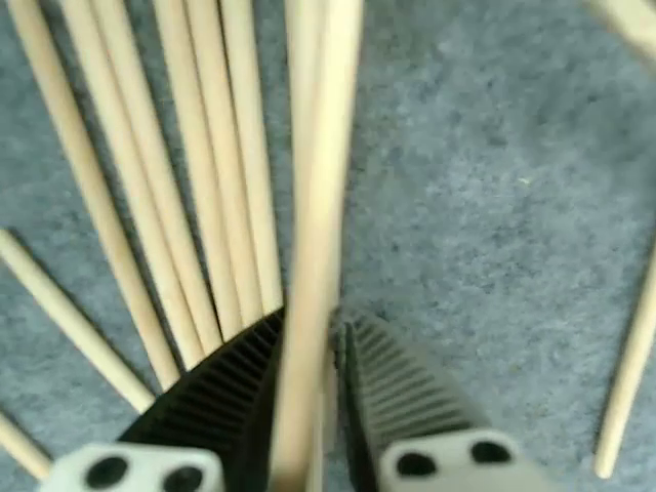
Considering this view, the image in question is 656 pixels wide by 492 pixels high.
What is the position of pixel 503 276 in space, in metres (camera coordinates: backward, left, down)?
(-0.117, -0.044, 0.008)

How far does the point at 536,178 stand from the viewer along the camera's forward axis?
0.343 feet

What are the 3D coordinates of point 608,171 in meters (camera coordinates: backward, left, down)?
(-0.104, -0.063, -0.016)

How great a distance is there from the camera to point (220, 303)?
4.61 inches

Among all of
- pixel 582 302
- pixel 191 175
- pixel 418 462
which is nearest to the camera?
pixel 418 462

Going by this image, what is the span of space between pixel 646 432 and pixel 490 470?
0.111 meters

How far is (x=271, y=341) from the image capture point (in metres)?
0.113

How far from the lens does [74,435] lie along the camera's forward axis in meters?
0.141

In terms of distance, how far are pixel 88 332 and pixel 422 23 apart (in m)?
0.108

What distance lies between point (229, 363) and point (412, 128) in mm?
65

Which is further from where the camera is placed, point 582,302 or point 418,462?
point 582,302

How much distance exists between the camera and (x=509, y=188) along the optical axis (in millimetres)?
105

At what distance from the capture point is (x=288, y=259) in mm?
113

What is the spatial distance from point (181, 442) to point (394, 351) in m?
0.049

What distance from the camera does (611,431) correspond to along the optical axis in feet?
0.462

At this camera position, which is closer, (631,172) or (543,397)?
(631,172)

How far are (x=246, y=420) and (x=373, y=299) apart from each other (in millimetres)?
45

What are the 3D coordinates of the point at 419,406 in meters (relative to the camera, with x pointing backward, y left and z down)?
(-0.090, -0.018, 0.031)

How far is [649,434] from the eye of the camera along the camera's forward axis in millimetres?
149

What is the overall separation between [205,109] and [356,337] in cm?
6.2

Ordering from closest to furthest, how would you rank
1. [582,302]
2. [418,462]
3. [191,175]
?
[418,462]
[191,175]
[582,302]

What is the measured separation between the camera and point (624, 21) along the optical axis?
0.291ft

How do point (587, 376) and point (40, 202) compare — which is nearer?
point (40, 202)
